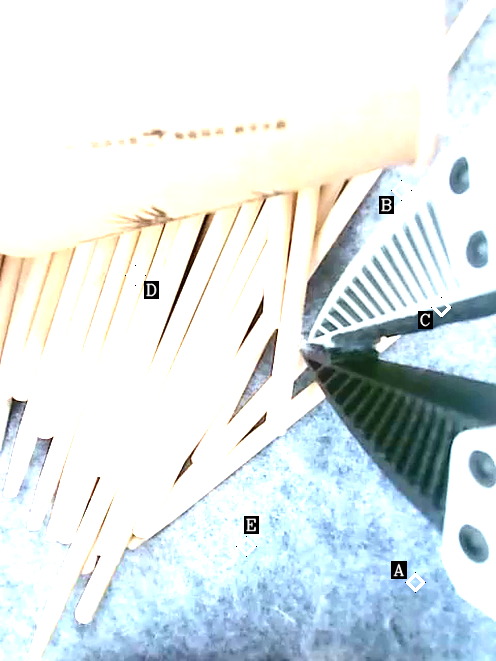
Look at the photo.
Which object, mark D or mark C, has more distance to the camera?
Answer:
mark D
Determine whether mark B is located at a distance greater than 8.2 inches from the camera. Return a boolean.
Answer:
False
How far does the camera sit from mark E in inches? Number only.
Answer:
5.5
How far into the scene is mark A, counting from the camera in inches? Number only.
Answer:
5.3
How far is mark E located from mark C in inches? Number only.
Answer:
3.9
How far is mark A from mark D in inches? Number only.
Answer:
4.7
